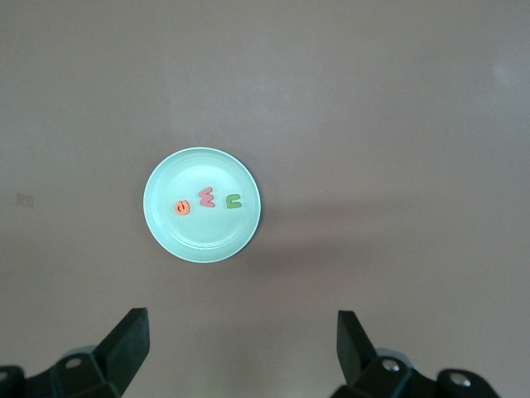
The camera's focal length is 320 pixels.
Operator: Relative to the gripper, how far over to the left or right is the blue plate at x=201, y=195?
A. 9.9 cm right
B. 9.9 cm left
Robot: B
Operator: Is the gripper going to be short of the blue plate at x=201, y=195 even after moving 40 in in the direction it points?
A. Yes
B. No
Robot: B
